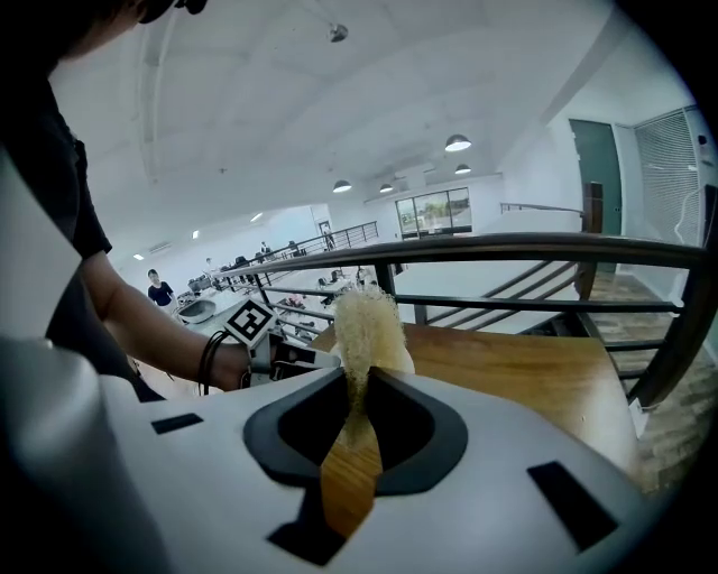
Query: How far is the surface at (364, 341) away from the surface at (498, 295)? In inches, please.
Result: It's about 85.9 inches.
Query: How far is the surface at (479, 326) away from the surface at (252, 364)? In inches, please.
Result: It's about 92.3 inches.
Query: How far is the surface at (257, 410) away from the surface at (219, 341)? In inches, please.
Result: It's about 9.3 inches.
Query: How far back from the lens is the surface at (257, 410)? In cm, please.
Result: About 5.1 centimeters.
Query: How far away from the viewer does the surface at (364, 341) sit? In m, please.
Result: I'd estimate 0.101 meters.
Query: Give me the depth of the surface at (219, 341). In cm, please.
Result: 21.2 centimeters.
